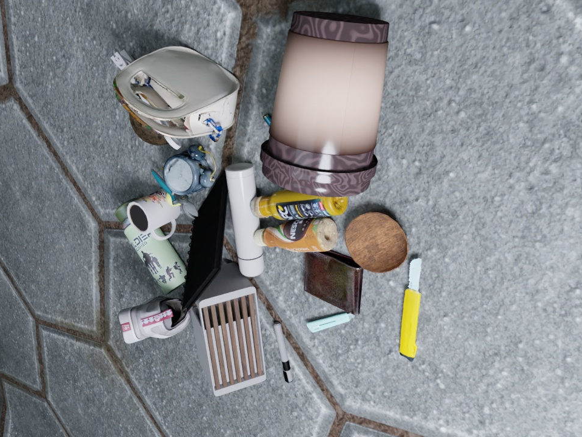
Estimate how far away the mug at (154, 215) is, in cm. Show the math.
Edge pixels: (126, 211), (181, 211)
Real span across the view: about 11.9 cm
Span in the image = 181 - 126 = 55 px
Focal length: about 560 px
Depth = focal length * real span / span in the image = 560 * 11.9 / 55 = 121.2 cm
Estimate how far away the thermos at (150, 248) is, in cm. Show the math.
Edge pixels: (123, 203), (179, 286)
Real span across the view: about 23.1 cm
Span in the image = sqrt((179 - 123)^2 + (286 - 203)^2) = 100 px
Depth = focal length * real span / span in the image = 560 * 23.1 / 100 = 129.4 cm
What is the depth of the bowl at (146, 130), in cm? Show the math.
Edge pixels: (145, 88), (150, 144)
Real span across the view: about 11.6 cm
Span in the image = sqrt((150 - 145)^2 + (144 - 88)^2) = 56 px
Depth = focal length * real span / span in the image = 560 * 11.6 / 56 = 116.0 cm
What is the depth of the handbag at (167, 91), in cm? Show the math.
Edge pixels: (114, 89), (239, 89)
Real span across the view: about 21.7 cm
Span in the image = 239 - 114 = 125 px
Depth = focal length * real span / span in the image = 560 * 21.7 / 125 = 97.2 cm
